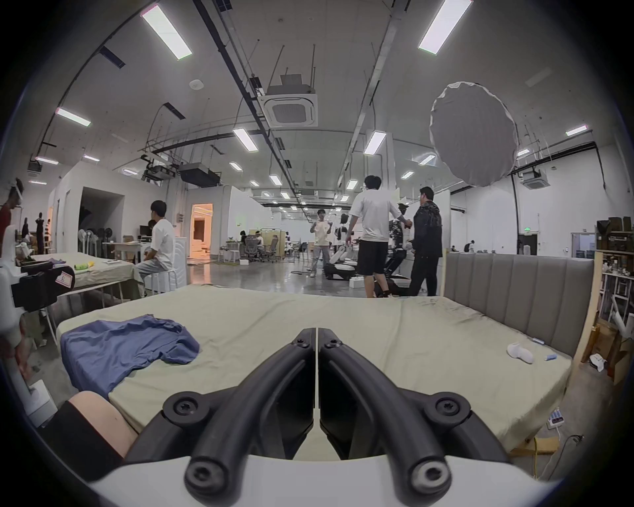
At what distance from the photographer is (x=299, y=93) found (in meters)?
2.419

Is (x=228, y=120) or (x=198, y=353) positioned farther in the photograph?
(x=228, y=120)

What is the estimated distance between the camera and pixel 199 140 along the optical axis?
4150mm

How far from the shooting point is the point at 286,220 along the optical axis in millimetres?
8192

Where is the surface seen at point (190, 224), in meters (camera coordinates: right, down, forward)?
(-5.550, -1.298, 6.964)

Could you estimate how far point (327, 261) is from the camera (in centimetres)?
457.6

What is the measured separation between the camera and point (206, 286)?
4.163 ft

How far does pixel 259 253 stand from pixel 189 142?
4.790m

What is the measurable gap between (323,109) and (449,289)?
6403mm

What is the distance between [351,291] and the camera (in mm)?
3411

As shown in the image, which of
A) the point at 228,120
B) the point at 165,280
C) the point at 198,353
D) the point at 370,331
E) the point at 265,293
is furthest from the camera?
the point at 228,120

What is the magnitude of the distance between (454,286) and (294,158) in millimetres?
8951

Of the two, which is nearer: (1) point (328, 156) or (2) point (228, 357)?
(2) point (228, 357)

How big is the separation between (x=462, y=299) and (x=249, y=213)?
27.727ft

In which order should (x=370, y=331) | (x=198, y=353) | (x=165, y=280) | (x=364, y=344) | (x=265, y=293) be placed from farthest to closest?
(x=165, y=280) → (x=265, y=293) → (x=370, y=331) → (x=364, y=344) → (x=198, y=353)

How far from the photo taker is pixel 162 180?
5793mm

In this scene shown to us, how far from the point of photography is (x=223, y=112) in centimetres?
468.1

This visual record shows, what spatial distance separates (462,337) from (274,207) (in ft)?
27.632

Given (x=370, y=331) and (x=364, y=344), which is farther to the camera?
(x=370, y=331)

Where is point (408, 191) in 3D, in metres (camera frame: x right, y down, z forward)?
(4.593, -3.134, 8.414)

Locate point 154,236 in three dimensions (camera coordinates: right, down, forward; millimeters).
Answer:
(-1770, -187, 1546)

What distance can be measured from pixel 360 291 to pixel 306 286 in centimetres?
107.2

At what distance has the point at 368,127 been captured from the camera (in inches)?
228.34
